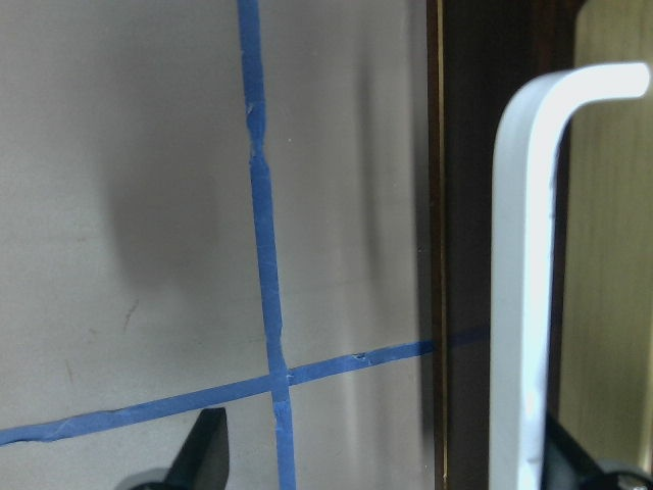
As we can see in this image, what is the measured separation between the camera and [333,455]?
0.943ft

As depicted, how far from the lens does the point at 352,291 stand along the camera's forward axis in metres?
0.270

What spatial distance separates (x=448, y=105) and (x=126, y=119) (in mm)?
164

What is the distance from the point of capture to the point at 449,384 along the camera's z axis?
29.8cm

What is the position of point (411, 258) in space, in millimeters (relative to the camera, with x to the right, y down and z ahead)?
(47, 9, 278)

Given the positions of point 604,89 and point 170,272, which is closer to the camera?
point 604,89

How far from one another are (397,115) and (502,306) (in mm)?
145

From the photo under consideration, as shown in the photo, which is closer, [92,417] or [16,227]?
[16,227]

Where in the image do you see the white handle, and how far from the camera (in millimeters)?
(526, 285), 136 millimeters

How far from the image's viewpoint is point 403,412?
298 millimetres

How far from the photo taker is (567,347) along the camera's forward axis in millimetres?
167

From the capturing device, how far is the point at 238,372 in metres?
0.257

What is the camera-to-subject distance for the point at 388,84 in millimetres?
253

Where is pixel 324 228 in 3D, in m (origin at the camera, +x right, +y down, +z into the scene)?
(-0.003, -0.009, 0.257)

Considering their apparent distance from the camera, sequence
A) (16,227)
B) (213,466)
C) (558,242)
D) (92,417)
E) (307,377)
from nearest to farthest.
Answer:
1. (213,466)
2. (558,242)
3. (16,227)
4. (92,417)
5. (307,377)

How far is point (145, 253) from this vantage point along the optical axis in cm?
22.9

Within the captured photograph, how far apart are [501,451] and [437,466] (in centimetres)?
19.0

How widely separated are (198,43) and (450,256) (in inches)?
6.93
